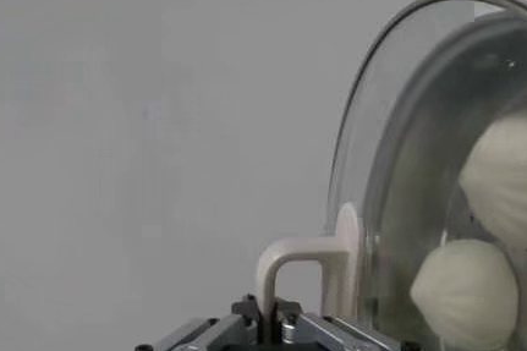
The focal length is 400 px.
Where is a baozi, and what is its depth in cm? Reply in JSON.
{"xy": [464, 290], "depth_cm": 26.3}
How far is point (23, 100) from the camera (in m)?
0.512
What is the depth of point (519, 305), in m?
0.255
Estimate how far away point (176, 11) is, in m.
0.486
